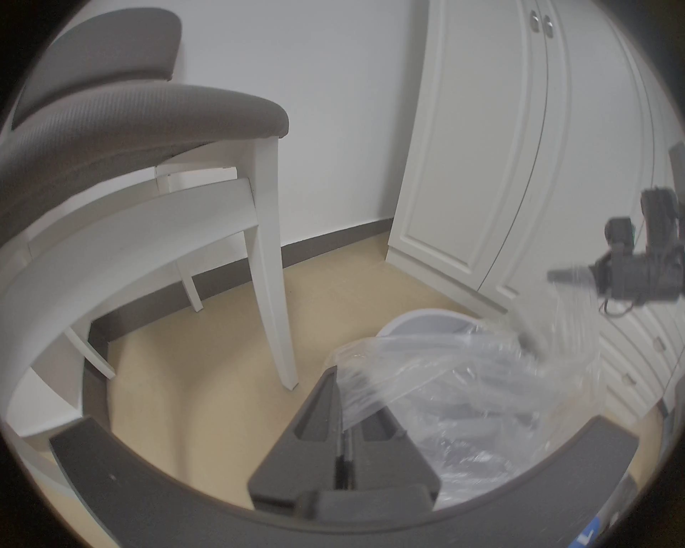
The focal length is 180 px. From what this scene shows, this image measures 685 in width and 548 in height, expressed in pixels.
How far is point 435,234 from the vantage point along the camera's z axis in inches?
23.89

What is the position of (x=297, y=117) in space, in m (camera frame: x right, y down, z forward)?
(-0.134, -0.468, 0.436)

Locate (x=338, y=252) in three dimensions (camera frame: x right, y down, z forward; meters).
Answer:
(-0.018, -0.107, 0.857)

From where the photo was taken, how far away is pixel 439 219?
0.58 meters

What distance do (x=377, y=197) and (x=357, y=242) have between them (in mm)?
263

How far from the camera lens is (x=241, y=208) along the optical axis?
0.410 feet

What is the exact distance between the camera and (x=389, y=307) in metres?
0.59

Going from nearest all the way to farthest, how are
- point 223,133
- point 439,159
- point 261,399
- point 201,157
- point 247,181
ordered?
point 223,133
point 247,181
point 201,157
point 261,399
point 439,159

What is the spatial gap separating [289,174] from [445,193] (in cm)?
50.8

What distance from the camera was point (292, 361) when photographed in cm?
29.2

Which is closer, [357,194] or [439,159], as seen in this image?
[439,159]

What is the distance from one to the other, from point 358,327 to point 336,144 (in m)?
0.63

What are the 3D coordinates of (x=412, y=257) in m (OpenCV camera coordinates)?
(0.283, -0.071, 0.715)

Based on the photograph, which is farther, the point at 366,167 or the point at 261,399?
the point at 366,167

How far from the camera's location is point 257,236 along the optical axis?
151mm

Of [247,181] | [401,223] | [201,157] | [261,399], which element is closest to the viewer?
[247,181]

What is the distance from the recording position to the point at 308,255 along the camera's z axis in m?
0.77

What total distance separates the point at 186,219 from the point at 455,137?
68.1cm

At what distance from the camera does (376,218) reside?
1.00 meters

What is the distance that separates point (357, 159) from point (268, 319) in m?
0.73

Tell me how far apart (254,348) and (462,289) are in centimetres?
69.6

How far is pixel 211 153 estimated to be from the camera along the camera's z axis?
132 mm

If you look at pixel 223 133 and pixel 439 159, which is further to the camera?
pixel 439 159
